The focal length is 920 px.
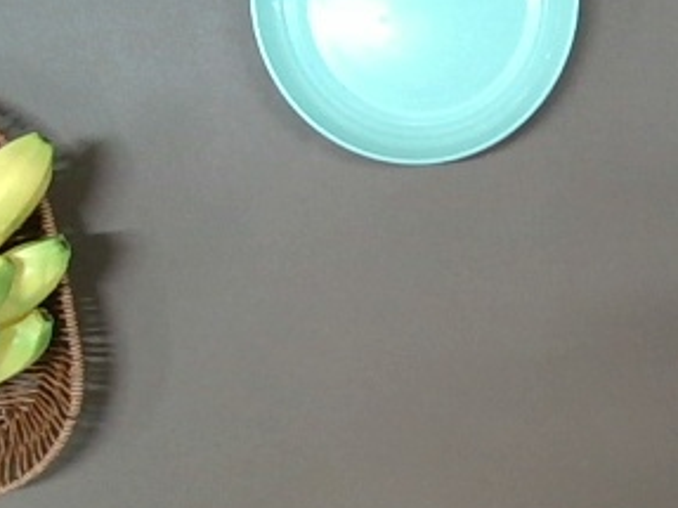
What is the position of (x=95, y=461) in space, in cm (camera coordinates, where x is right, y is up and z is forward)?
(-17.0, -14.8, 67.9)

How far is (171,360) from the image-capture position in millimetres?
654

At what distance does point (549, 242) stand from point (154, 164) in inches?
10.43

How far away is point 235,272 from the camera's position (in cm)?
63.5

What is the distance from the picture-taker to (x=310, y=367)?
25.12 inches

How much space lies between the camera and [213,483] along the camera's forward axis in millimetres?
667

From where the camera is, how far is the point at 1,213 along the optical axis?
1.880 feet

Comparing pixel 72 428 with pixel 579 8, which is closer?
pixel 579 8

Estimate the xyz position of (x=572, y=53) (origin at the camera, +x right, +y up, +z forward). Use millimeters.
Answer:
(149, 128, 570)

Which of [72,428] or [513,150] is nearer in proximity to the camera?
[513,150]

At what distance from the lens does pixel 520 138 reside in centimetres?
58.5

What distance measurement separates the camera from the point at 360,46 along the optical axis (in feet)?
1.923

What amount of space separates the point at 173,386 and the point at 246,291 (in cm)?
8.7

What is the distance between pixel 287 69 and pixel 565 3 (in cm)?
17.6

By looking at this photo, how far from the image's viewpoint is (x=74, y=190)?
25.31 inches

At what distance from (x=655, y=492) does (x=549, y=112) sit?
27.5 centimetres

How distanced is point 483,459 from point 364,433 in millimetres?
84

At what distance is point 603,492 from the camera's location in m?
0.618

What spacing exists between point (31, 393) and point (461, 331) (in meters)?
0.297

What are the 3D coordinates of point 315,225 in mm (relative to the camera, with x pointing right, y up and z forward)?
(-14, 18, 619)

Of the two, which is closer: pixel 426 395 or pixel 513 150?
pixel 513 150
